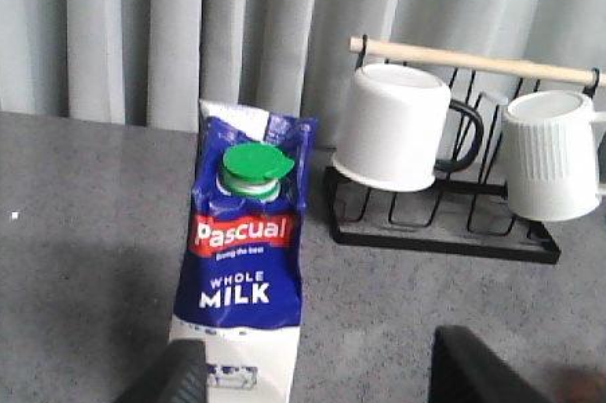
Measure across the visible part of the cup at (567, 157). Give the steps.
Physical size ~ 11.5 cm
Edges: (567, 92), (567, 219)
Size in the image = 219 - 92 = 127 px
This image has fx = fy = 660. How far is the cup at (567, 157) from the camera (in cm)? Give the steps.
Depth = focal length * physical size / size in the image = 660 * 11.5 / 127 = 59.8 cm
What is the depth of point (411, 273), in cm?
60.2
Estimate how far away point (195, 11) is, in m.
0.689
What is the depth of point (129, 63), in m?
0.729
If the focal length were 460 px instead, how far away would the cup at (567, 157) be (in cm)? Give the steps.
Depth = focal length * physical size / size in the image = 460 * 11.5 / 127 = 41.7 cm
